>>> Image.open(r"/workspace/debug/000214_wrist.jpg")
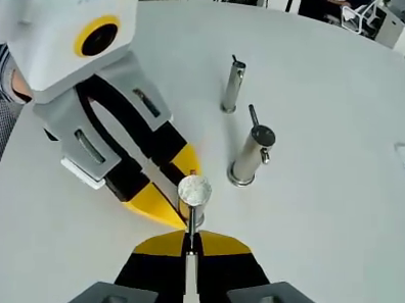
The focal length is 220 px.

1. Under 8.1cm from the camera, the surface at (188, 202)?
No
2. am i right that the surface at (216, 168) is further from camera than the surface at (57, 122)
Yes
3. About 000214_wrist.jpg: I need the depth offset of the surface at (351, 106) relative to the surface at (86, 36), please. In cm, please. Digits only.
21.1
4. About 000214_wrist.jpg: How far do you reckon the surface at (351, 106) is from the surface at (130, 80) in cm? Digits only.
33.2
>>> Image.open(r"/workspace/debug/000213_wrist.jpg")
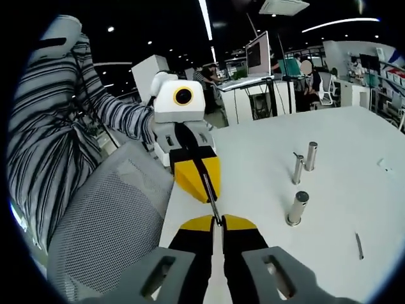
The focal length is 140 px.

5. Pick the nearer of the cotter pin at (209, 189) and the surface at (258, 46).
cotter pin at (209, 189)
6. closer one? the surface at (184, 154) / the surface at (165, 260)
surface at (165, 260)
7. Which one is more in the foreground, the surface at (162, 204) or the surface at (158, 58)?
surface at (162, 204)
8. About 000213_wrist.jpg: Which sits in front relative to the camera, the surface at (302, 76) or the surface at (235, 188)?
surface at (235, 188)
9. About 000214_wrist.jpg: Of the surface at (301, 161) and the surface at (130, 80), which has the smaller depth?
surface at (130, 80)
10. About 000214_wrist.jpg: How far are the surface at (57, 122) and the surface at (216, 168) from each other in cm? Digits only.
14.5
